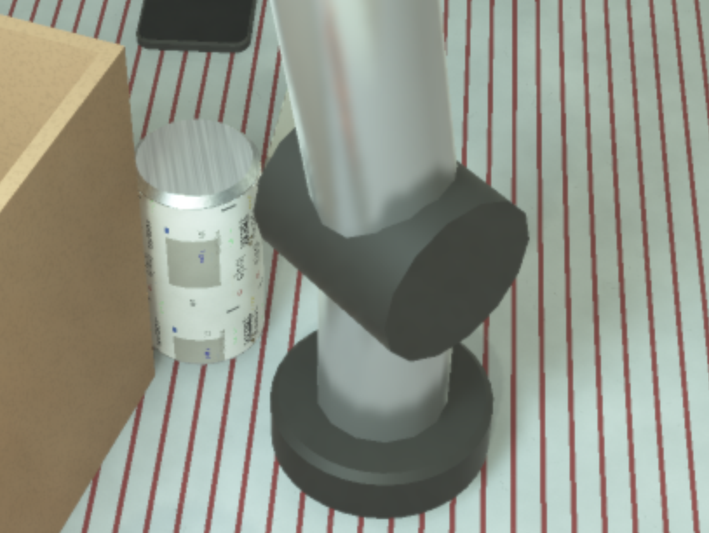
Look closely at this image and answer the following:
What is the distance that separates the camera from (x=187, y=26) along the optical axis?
1132mm

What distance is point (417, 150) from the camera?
0.721 m

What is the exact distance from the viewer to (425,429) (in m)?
0.865

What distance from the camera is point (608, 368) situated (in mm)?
943

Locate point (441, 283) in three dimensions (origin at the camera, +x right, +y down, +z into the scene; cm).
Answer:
(3.8, 0.7, 76.6)

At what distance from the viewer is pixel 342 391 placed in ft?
2.766

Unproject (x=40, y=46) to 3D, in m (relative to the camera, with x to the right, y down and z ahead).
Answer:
(-0.140, -0.098, 0.781)

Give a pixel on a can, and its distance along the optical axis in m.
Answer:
(201, 239), 0.867 m

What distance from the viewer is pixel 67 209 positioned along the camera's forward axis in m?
0.761

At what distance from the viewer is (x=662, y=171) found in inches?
41.52

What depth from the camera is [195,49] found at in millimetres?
1124
